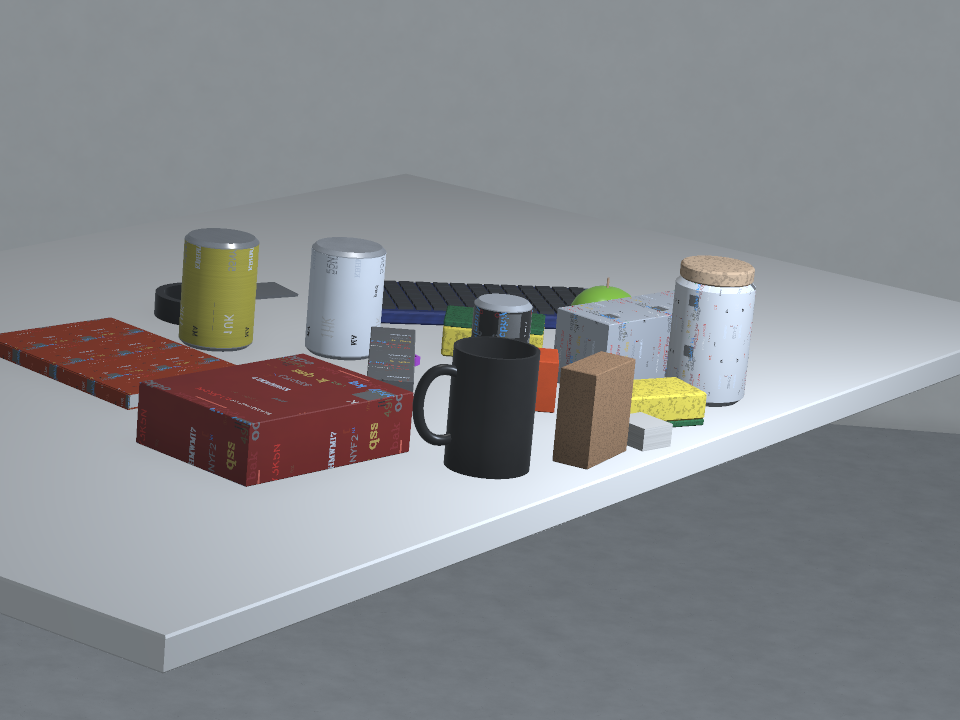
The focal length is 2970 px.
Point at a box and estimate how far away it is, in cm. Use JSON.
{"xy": [273, 418], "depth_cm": 253.7}
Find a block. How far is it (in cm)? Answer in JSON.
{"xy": [648, 432], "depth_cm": 273.1}
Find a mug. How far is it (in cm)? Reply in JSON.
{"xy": [485, 407], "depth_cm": 259.4}
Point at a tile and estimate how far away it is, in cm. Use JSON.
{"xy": [273, 291], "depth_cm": 318.1}
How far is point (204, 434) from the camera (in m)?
2.56
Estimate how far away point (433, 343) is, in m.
3.04
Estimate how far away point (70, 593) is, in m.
2.24
